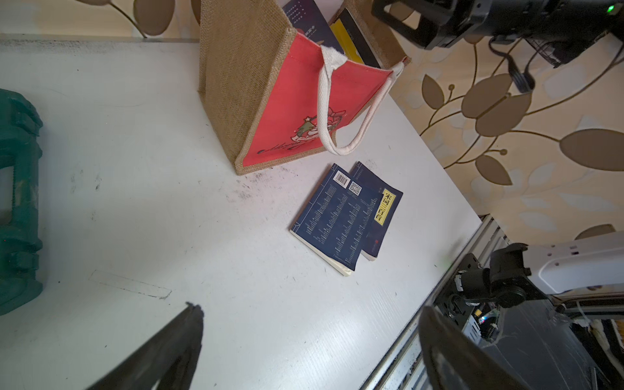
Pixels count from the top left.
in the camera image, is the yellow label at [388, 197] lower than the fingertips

No.

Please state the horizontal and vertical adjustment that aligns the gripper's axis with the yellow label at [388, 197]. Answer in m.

The gripper should go 0.180 metres to the right and 0.145 metres down.

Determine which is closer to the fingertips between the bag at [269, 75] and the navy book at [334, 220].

The bag is closer.

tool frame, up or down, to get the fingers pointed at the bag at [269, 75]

For pointing at the bag at [269, 75], the required vertical shift in the gripper frame is up.

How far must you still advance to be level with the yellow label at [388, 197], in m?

0.384 metres forward.

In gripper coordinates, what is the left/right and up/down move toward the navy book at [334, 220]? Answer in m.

The in-plane displacement from the gripper axis to the navy book at [334, 220] amounts to 0.045 metres to the right and 0.142 metres down.

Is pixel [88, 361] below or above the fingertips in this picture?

Pixel [88, 361] appears below the fingertips in the picture.

